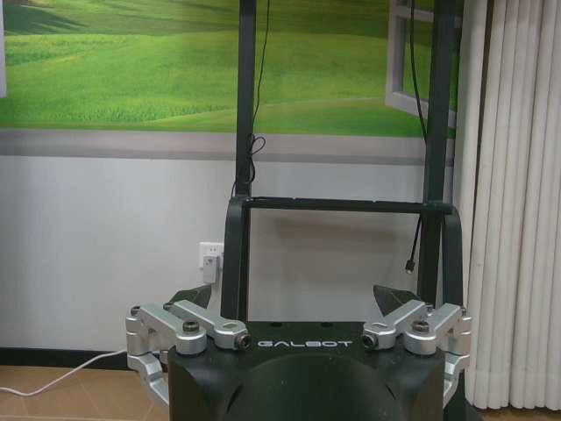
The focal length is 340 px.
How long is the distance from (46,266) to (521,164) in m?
1.45

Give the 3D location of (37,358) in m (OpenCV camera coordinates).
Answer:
(-0.785, 0.476, 1.110)

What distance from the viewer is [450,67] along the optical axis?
89.8 centimetres

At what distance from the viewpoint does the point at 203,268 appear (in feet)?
3.50

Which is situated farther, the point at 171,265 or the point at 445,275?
the point at 171,265

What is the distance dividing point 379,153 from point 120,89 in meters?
0.82

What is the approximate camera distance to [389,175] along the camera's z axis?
1.06 m

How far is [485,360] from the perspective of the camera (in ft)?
3.10

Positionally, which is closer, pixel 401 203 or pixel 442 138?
pixel 401 203

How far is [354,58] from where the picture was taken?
3.365ft

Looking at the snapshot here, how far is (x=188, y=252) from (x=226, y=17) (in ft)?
2.38

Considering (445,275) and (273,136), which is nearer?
(445,275)

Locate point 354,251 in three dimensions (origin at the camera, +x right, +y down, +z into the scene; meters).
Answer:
(0.245, 0.120, 1.075)

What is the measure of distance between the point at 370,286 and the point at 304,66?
712 mm

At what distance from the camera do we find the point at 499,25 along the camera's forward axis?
0.89m

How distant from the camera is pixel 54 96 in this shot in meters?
1.05

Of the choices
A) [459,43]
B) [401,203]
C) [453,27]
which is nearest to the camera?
[401,203]

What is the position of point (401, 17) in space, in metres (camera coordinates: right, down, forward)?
(0.374, -0.584, 1.013)

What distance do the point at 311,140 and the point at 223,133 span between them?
27.3 cm

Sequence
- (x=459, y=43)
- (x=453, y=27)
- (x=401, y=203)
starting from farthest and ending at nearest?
(x=459, y=43) → (x=453, y=27) → (x=401, y=203)

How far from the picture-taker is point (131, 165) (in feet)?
3.49

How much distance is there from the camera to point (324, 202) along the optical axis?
0.77 m

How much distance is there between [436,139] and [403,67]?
269 millimetres
